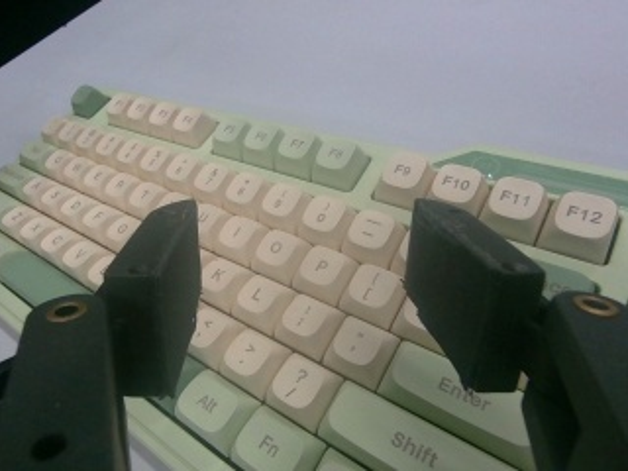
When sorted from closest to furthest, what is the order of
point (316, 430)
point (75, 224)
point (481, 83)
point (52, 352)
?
point (52, 352) → point (316, 430) → point (75, 224) → point (481, 83)

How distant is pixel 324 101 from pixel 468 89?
8.1 centimetres

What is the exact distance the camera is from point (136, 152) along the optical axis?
8.09 inches

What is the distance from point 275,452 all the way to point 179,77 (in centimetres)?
29.0

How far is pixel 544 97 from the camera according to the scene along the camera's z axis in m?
0.229

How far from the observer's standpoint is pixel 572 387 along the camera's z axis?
62 mm

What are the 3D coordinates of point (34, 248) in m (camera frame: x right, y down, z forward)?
(-0.130, 0.006, 0.186)

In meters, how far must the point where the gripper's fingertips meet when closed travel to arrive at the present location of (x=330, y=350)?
0.034

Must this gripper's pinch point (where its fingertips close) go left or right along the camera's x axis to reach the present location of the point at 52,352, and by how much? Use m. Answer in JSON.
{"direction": "left", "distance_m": 0.036}

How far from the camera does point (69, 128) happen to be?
0.766 ft

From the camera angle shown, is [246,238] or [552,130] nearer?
[246,238]

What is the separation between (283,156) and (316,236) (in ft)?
0.141

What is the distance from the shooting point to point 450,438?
11.0 cm

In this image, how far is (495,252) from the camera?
79 mm

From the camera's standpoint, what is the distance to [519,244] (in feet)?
0.460

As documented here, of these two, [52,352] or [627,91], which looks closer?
[52,352]

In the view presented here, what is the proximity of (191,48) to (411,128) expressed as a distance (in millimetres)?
218

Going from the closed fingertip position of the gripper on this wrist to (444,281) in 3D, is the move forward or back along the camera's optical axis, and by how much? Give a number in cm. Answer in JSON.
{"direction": "back", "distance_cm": 2.4}

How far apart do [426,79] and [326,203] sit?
0.141 meters

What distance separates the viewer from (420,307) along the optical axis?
0.099 metres

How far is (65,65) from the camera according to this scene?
0.382 m

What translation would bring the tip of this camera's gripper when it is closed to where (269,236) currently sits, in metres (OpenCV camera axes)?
(-0.015, -0.006, 0.046)

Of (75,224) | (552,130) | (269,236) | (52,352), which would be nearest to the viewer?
(52,352)

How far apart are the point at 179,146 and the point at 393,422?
0.163 metres

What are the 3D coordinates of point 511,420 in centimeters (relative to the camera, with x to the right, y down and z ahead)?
(4.8, 4.6, 11.0)

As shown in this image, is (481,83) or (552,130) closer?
(552,130)

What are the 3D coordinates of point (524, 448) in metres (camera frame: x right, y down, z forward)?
(0.050, 0.050, 0.105)
